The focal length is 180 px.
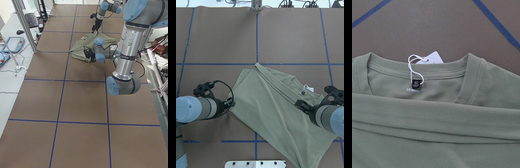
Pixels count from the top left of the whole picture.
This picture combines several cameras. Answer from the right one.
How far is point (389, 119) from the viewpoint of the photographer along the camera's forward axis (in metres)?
0.274

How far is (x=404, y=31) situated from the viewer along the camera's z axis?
304 millimetres

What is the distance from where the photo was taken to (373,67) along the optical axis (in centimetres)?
29.8

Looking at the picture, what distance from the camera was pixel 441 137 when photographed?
10.36 inches

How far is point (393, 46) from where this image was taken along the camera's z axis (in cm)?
30.1

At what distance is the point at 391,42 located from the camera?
30.2cm

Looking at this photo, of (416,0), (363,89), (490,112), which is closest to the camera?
(490,112)

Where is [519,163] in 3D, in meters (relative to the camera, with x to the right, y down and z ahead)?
(0.110, 0.105, 0.245)

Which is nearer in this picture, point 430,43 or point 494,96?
point 494,96

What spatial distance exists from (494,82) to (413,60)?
12.9cm

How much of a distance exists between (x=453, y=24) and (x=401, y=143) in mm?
207

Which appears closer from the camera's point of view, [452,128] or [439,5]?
[452,128]

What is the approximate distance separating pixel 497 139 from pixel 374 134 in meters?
0.180

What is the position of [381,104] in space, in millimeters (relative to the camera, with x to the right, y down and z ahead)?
(-85, 32, 278)

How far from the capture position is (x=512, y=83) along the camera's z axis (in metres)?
0.268

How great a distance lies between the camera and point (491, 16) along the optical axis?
29.3cm

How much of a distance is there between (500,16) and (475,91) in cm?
12.7
